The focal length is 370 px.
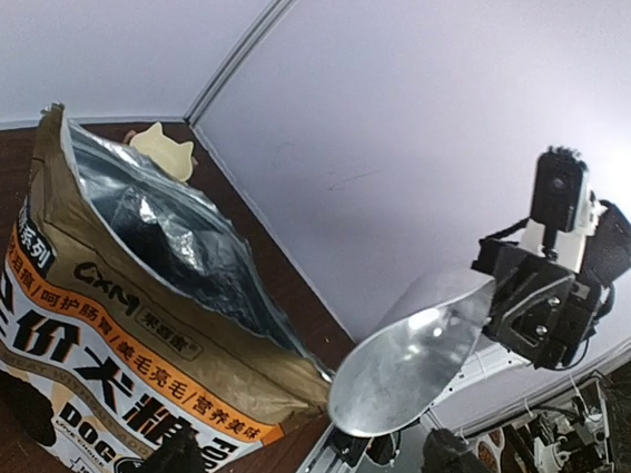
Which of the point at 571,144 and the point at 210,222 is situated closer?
the point at 210,222

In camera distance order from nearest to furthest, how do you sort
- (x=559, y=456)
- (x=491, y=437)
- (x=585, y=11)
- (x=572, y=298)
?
(x=572, y=298) < (x=585, y=11) < (x=491, y=437) < (x=559, y=456)

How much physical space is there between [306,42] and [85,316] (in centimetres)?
73.5

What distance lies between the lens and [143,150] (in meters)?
0.622

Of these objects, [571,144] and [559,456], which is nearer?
[571,144]

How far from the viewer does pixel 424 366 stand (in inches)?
5.38

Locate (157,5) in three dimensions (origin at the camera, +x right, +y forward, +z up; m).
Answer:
(-0.275, 0.536, 0.412)

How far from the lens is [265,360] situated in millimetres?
187

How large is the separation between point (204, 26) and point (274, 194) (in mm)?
406

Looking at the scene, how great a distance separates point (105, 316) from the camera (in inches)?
7.02

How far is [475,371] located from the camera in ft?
1.742

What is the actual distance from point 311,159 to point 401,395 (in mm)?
702

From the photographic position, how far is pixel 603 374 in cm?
57.4

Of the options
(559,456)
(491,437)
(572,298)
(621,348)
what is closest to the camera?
(572,298)

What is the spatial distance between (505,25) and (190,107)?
0.736 m

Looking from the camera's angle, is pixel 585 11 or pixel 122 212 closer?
pixel 122 212

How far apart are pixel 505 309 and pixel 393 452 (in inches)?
22.58

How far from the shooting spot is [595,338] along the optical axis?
592 millimetres

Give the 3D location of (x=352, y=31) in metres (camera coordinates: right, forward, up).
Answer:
(0.076, 0.693, 0.423)

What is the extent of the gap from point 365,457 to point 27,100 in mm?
862

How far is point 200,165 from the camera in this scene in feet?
2.551

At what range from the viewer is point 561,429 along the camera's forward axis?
3.356ft

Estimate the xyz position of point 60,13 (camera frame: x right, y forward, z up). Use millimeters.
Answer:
(-384, 410, 345)
